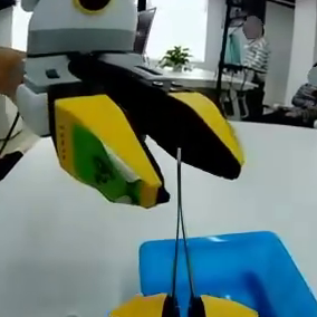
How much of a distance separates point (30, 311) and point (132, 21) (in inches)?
9.90

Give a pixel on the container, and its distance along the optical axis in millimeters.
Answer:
(251, 275), 191 millimeters

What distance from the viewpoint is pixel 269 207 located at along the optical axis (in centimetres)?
30.6

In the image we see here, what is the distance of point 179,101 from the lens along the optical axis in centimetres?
11.0

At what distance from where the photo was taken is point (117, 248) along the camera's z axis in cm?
23.8

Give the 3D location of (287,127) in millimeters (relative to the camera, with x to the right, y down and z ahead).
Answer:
(422, -114, 696)

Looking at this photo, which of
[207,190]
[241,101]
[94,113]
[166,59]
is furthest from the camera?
[166,59]

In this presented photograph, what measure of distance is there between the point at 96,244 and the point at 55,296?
0.078m

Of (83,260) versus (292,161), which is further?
(292,161)

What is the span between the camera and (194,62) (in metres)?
4.037

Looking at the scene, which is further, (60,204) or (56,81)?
(60,204)

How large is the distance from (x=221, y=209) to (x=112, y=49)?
0.785ft

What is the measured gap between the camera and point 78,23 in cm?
12.8

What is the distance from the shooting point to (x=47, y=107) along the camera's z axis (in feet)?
0.323

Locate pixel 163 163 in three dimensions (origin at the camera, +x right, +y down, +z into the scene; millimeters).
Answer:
(9, 9, 425)

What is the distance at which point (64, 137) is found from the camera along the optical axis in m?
0.094

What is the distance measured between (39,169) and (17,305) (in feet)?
0.942

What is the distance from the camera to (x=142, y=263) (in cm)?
16.3
